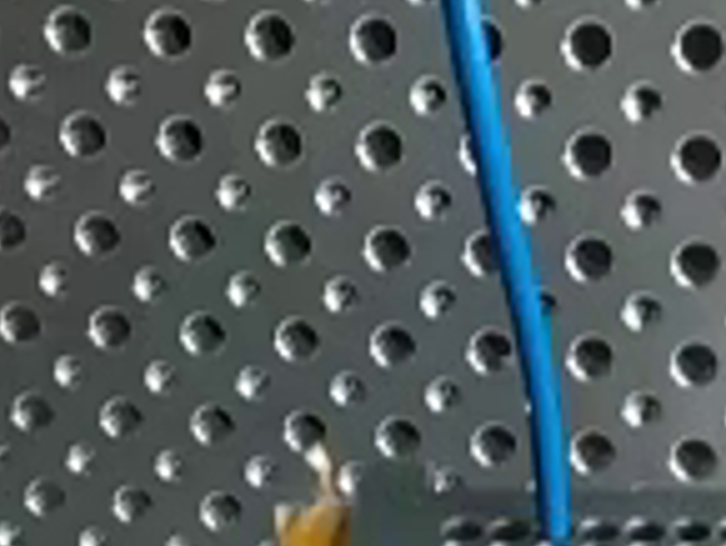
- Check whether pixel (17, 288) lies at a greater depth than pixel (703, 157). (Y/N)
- Y.
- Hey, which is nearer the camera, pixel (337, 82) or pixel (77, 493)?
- Pixel (337, 82).
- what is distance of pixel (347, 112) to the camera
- 29 cm.
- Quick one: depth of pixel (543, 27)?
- 27 cm.
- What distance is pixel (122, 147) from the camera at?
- 31 cm.
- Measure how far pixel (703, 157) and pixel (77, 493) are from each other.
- 16 cm.
